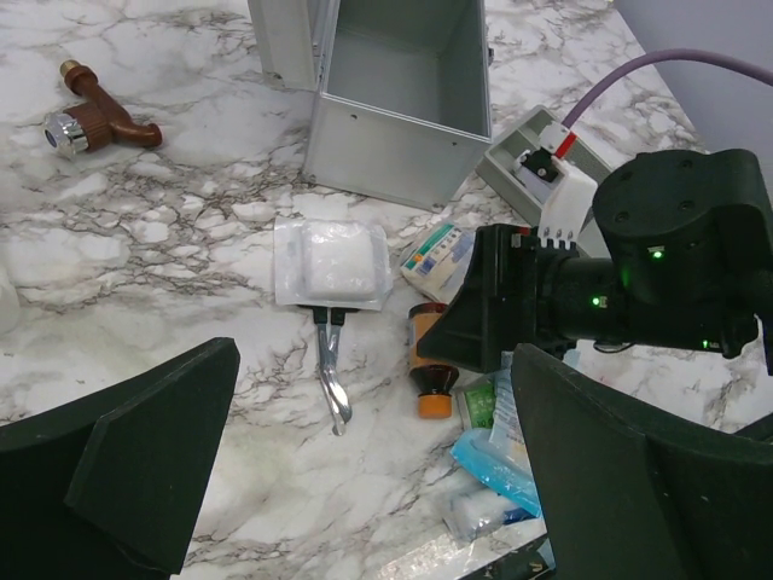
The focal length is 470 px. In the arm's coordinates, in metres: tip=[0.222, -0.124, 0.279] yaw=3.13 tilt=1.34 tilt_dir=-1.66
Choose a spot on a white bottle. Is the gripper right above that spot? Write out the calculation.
White bottle: at (9, 301)
Going straight down, the gripper lands at: (283, 458)
Gap right in the image ≈ -0.210 m
Gap up in the image ≈ 0.099 m
Image right, in the arm's axes = (cos(yaw), sin(yaw)) = (cos(3.13), sin(3.13)) = (-1.000, 0.012)
Image up, in the arm's axes = (-sin(yaw), cos(yaw)) = (-0.012, -1.000)
Move = gap right * image right + gap up * image up = -0.210 * (-1.000, 0.012) + 0.099 * (-0.012, -1.000) = (0.209, -0.102) m
Target = tip + move = (0.222, -0.124) + (0.209, -0.102) = (0.431, -0.226) m
Length of the move = sqrt(0.209^2 + (-0.102)^2) = 0.233 m
Lined up (within 0.02 m)? 0.233 >= 0.02, so no
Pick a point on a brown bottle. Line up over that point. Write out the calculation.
Brown bottle: at (433, 377)
Going straight down, the gripper lands at: (283, 458)
Gap right in the image ≈ 0.118 m
Gap up in the image ≈ 0.066 m
Image right, in the arm's axes = (cos(yaw), sin(yaw)) = (cos(3.13), sin(3.13)) = (-1.000, 0.012)
Image up, in the arm's axes = (-sin(yaw), cos(yaw)) = (-0.012, -1.000)
Move = gap right * image right + gap up * image up = 0.118 * (-1.000, 0.012) + 0.066 * (-0.012, -1.000) = (-0.119, -0.065) m
Target = tip + move = (0.222, -0.124) + (-0.119, -0.065) = (0.103, -0.189) m
Length of the move = sqrt((-0.119)^2 + (-0.065)^2) = 0.136 m
Lined up already (within 0.02 m)? 0.136 >= 0.02, so no
